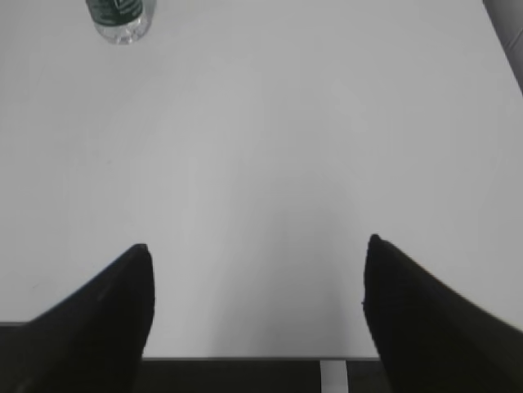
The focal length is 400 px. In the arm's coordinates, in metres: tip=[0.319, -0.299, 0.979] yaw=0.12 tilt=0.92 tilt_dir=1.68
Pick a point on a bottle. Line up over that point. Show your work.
Bottle: at (120, 20)
Going straight down, the gripper lands at: (253, 346)
Offset right in the picture ≈ -0.146 m
Offset up in the picture ≈ 0.338 m
Picture right, in the arm's axes = (cos(yaw), sin(yaw)) = (cos(0.12), sin(0.12)) = (0.993, 0.120)
Picture up, in the arm's axes = (-sin(yaw), cos(yaw)) = (-0.120, 0.993)
Move = offset right · picture right + offset up · picture up = -0.146 · (0.993, 0.120) + 0.338 · (-0.120, 0.993) = (-0.186, 0.318) m
Target = tip + move = (0.319, -0.299) + (-0.186, 0.318) = (0.133, 0.019) m
Distance to move = √((-0.186)² + 0.318²) = 0.368 m
Lined up to begin with (within 0.02 m)? 0.368 ≥ 0.02, so no
